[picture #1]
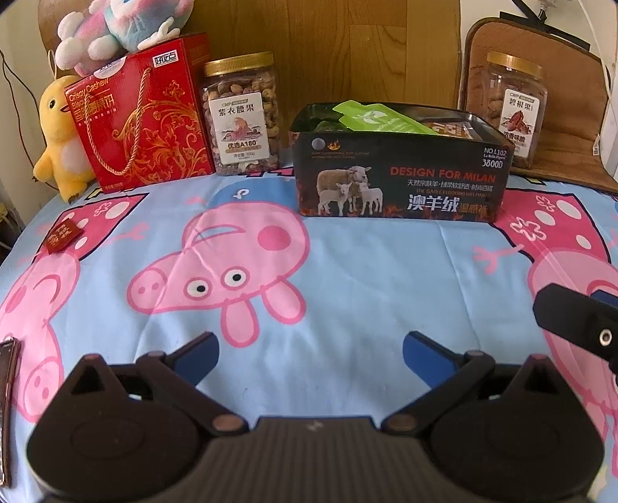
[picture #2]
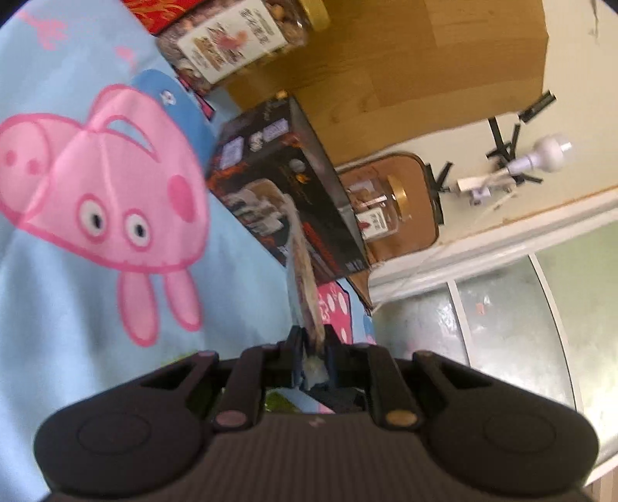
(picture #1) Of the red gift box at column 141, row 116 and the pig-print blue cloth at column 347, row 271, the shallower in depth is the pig-print blue cloth.
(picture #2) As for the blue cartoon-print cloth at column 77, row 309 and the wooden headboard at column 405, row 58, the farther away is the wooden headboard.
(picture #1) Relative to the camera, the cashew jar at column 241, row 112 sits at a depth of 306 mm.
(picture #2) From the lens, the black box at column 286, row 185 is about 223 mm away.
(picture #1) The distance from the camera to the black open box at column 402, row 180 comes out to 235 mm.
